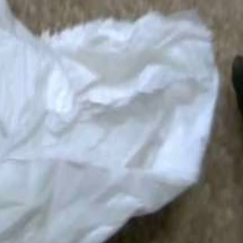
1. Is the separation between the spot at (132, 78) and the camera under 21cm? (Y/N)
Y
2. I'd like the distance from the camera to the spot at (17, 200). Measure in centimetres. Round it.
9
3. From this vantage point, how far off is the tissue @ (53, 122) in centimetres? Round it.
10
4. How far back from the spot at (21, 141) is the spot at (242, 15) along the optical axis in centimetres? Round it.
4
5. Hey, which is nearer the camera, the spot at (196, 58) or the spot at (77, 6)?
spot at (196, 58)
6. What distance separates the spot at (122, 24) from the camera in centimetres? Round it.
12
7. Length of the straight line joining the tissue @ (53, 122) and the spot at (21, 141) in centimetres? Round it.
1
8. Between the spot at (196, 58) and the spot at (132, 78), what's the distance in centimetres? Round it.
2
